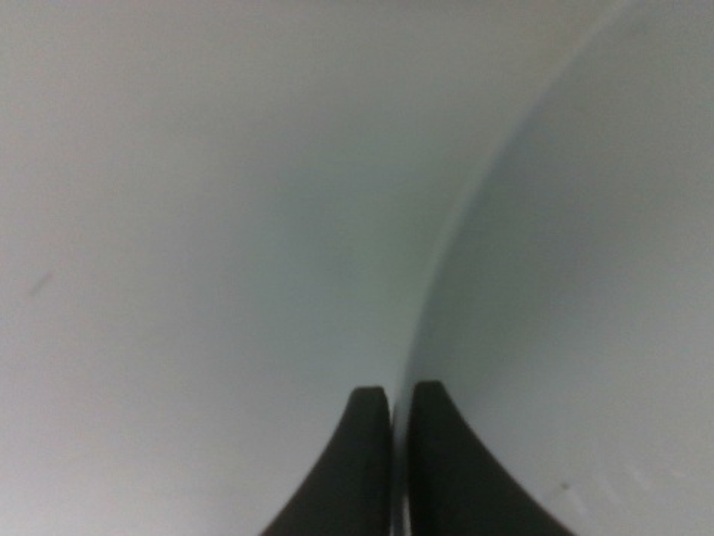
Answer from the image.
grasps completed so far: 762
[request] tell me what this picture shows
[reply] it's a blurry close-up of a dark two-fingered gripper at a thin, pale curved edge, with greyish-white surfaces on either side.
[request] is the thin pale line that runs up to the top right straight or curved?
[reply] it's curved, bending like an arc toward the top right.
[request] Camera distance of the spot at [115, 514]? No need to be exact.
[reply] approximately 6 in
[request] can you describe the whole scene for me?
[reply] most of the view is a hazy, greyish-white area with a faint greenish tint near the middle. a thin pale edge sweeps from the top right down between two dark gripper fingers at the bottom. there are a few small dark marks, one on the left and some at the lower right.
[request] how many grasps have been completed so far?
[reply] 762 grasps have been completed so far.
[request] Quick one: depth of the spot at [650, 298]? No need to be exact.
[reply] approximately 5 in
